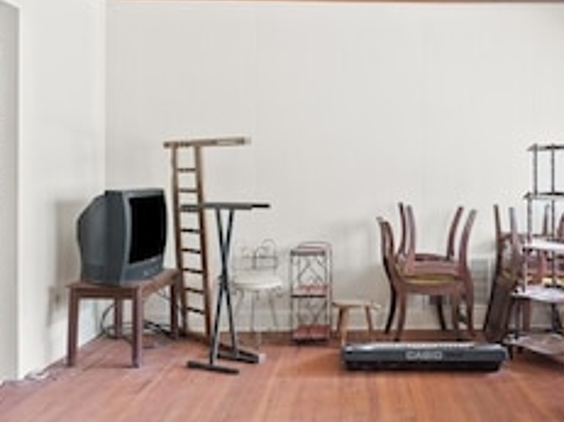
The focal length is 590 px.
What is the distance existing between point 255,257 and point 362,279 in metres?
0.88

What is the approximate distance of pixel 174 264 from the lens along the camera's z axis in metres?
4.94

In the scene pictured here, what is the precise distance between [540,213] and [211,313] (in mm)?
2718

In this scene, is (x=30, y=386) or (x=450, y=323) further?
(x=450, y=323)

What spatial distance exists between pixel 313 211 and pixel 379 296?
870 mm

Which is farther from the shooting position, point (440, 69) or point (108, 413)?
point (440, 69)

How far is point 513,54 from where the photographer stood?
4.44 meters

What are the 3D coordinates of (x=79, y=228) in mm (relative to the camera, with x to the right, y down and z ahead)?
(-1248, 94, 4086)

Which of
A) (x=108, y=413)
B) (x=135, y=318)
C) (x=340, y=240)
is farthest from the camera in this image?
(x=340, y=240)

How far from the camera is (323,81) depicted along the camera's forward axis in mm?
4649

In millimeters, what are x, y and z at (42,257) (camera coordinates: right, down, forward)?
(-1478, 282, 4128)

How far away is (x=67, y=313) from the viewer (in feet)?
14.6

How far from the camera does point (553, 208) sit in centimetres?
431

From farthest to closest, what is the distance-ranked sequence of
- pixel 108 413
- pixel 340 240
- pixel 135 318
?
pixel 340 240 > pixel 135 318 > pixel 108 413

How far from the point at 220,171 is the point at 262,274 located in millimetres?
899

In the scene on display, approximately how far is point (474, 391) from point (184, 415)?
1.59 metres

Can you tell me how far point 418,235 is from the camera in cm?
466

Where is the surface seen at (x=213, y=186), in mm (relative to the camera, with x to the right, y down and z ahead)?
(-489, -211, 4882)

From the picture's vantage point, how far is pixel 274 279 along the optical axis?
14.3ft

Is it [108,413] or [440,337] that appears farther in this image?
[440,337]

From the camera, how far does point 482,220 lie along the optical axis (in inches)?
180

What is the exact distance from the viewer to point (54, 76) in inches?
164

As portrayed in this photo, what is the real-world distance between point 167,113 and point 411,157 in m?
1.97
